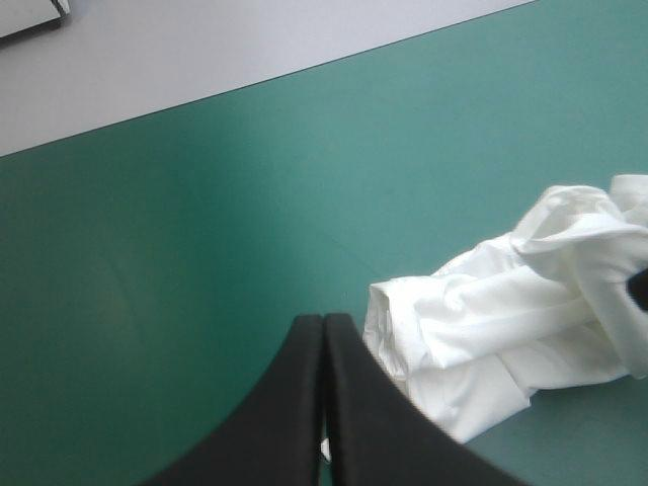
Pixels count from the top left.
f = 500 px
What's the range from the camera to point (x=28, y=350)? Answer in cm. 48.3
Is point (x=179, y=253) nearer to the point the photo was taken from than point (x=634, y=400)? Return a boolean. False
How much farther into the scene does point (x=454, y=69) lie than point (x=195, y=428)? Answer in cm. 16.7
